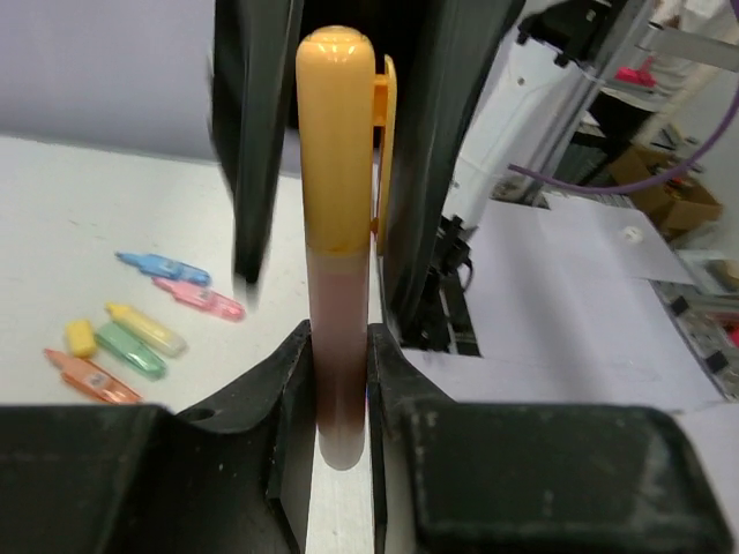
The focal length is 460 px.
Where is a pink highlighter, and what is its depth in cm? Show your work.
Position in the image: (199, 297)
Endpoints: (154, 282), (244, 313)
Span in the image = sqrt((244 - 154)^2 + (313 - 282)^2) = 95 px
True span: about 11.7 cm
Distance = focal length * true span / span in the image = 460 * 11.7 / 95 = 56.7 cm
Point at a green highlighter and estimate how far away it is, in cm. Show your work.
Position in the image: (111, 335)
Endpoints: (99, 328), (165, 373)
Span in the image = sqrt((165 - 99)^2 + (373 - 328)^2) = 80 px
True span: about 8.6 cm
Distance = focal length * true span / span in the image = 460 * 8.6 / 80 = 49.5 cm
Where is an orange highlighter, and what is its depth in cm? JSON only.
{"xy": [344, 100], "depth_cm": 8.1}
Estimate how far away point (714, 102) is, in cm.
230.7
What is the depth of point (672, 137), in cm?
250.2
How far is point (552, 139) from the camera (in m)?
0.769
